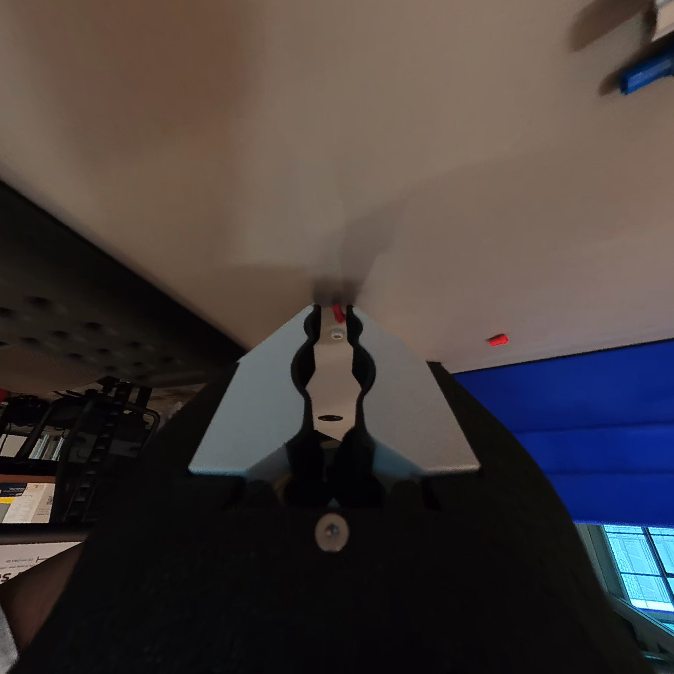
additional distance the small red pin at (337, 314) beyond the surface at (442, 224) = 0.044 m
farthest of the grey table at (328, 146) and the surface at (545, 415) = the surface at (545, 415)
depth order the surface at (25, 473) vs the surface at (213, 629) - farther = the surface at (25, 473)
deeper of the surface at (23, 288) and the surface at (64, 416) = the surface at (64, 416)
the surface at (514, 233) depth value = 0.111 m
